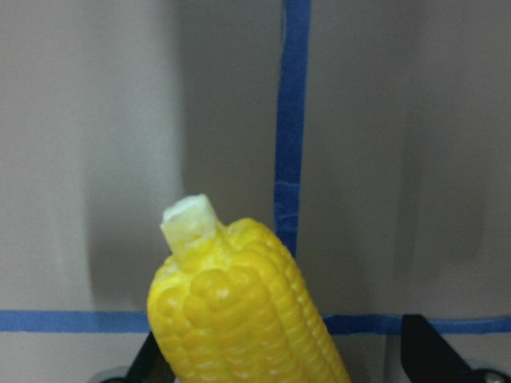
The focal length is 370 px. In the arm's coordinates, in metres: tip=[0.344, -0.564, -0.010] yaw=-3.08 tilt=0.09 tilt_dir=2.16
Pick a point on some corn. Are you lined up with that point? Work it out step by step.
Corn: pixel (239, 319)
Spot straight below the gripper: (286, 325)
Gap right in the picture ~ -0.019 m
Gap up in the picture ~ 0.033 m
Picture right, in the arm's axes = (cos(yaw), sin(yaw)) = (cos(-3.08), sin(-3.08)) = (-0.998, -0.062)
Picture up, in the arm's axes = (-sin(yaw), cos(yaw)) = (0.062, -0.998)
Move = gap right * picture right + gap up * picture up = -0.019 * (-0.998, -0.062) + 0.033 * (0.062, -0.998) = (0.021, -0.032) m
Target = tip + move = (0.344, -0.564) + (0.021, -0.032) = (0.365, -0.596) m
Length of the move = sqrt(0.021**2 + (-0.032)**2) = 0.038 m
Lined up (within 0.02 m)? 0.038 >= 0.02, so no
